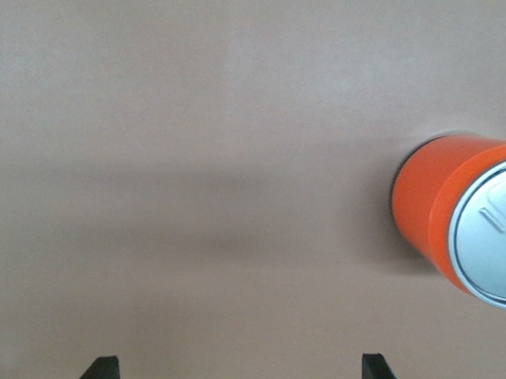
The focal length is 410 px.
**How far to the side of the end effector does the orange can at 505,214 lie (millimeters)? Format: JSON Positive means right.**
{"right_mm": 251}

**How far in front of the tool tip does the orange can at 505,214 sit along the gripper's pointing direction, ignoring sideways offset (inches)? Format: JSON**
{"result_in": 9.8}

